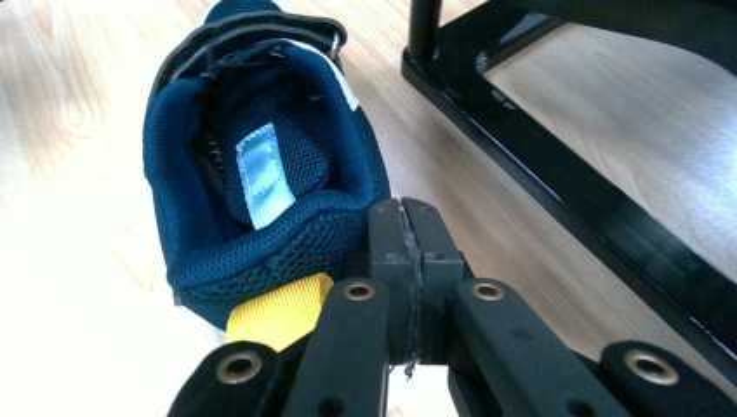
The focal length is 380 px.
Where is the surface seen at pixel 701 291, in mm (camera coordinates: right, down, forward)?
(140, 35, 157)

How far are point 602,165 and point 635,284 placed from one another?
6.5 centimetres

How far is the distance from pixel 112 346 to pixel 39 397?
3.4 centimetres

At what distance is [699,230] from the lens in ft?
0.59

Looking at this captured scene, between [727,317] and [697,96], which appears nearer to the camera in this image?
[727,317]

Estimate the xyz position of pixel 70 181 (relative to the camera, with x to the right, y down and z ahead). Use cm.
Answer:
(-17.2, -1.5, 21.7)

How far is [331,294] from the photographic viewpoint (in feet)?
0.23

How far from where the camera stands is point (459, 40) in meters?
0.23

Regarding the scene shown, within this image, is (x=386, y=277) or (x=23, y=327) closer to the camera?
(x=386, y=277)

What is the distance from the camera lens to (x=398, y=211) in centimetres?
10.1

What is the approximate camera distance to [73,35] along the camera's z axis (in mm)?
277

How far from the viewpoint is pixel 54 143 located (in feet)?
0.76

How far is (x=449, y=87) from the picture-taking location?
214 millimetres

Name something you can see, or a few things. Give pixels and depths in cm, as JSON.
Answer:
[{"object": "navy heel collar", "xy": [261, 252], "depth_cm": 10.3}]

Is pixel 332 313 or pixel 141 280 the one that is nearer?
pixel 332 313

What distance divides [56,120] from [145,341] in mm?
166

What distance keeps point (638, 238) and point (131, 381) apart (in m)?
0.23

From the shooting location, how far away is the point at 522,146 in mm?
194
